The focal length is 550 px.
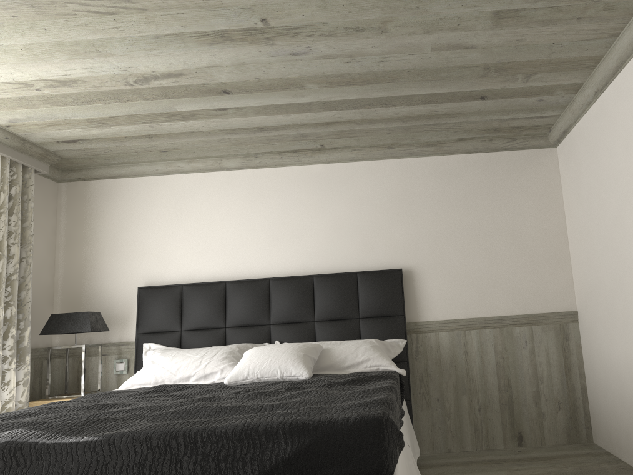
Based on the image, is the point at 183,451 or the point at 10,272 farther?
the point at 10,272

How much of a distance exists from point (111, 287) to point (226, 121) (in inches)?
80.6

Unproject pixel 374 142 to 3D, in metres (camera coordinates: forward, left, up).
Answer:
(4.99, -0.53, 0.87)

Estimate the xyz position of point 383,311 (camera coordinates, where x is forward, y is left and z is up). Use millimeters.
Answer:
(4821, -595, -658)

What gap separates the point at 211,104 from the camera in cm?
412

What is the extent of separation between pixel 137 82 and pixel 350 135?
1.78 m

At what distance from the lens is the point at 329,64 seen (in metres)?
3.52

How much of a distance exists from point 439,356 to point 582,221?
1.72 meters

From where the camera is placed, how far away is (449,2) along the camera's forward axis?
283cm

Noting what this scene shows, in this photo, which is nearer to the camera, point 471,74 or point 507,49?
point 507,49

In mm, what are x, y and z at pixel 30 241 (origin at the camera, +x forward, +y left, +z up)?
(4950, 2352, -33)

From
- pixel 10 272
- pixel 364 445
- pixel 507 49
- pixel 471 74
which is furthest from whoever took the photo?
pixel 10 272

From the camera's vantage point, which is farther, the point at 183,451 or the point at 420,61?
the point at 420,61

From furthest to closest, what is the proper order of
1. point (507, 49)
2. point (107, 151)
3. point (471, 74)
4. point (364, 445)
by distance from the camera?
point (107, 151) > point (471, 74) > point (507, 49) > point (364, 445)

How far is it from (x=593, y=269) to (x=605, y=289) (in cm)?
28

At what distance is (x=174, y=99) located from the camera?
4026 millimetres

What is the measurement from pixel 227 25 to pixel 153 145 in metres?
2.13

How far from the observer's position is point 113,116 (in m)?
4.32

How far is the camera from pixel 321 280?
4.98 m

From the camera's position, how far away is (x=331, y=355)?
14.1 feet

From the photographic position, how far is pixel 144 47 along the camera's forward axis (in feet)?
10.9

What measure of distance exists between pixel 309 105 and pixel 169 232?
2.04 meters

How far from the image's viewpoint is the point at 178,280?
209 inches
